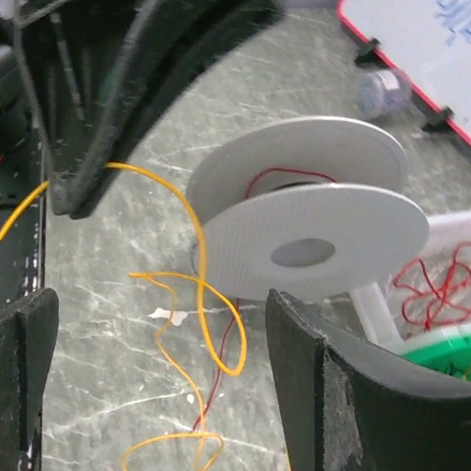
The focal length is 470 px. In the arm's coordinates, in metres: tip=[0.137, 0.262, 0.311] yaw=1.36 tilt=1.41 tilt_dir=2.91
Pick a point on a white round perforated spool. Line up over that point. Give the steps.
White round perforated spool: at (358, 217)
Spot straight below the gripper: (136, 438)
Error right in the image ≈ 0.155 m
Error up in the image ≈ 0.133 m
Image right, in the arm's axes = (cos(yaw), sin(yaw)) = (cos(1.36), sin(1.36)) = (0.209, 0.978)
Image up, in the arm's axes = (-sin(yaw), cos(yaw)) = (-0.978, 0.209)
Move = error right × image right + error up × image up = 0.155 × (0.209, 0.978) + 0.133 × (-0.978, 0.209) = (-0.098, 0.179) m
Target = tip + move = (0.137, 0.262) + (-0.098, 0.179) = (0.039, 0.441) m
Distance to move = √((-0.098)² + 0.179²) = 0.204 m
Lined up before moving (within 0.02 m)? 0.204 ≥ 0.02, so no
